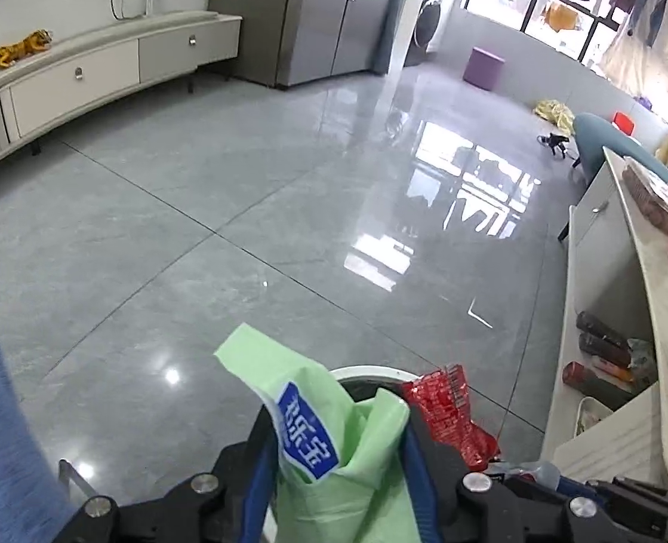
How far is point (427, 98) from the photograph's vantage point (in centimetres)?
212.6

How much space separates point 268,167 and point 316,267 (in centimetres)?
45.9

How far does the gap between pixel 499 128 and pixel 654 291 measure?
2021 millimetres

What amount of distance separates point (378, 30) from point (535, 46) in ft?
5.945

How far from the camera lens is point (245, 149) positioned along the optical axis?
1198 mm

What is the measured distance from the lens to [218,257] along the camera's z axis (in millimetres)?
820

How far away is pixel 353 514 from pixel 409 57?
319.8cm

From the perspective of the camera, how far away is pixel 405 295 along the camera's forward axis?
0.844 metres

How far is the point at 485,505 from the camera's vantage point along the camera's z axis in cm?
5.9

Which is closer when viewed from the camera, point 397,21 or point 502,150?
point 502,150

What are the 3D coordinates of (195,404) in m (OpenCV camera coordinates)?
(-0.241, 0.224, 0.571)

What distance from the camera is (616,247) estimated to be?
631 mm

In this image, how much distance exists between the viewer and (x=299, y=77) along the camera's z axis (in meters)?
1.658

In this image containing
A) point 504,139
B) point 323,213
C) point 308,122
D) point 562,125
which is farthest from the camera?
point 562,125

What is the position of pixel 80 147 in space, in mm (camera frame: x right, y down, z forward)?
(-959, -505, 1100)

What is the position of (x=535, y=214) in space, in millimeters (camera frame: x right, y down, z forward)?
(810, -254, 1322)

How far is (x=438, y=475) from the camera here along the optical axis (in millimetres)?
73

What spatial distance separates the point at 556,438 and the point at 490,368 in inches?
10.36

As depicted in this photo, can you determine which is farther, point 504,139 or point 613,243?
point 504,139

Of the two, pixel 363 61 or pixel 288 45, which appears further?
pixel 363 61

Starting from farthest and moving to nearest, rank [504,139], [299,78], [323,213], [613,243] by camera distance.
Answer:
1. [504,139]
2. [299,78]
3. [323,213]
4. [613,243]

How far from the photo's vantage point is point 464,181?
1346 millimetres

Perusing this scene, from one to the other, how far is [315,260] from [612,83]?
11.434ft
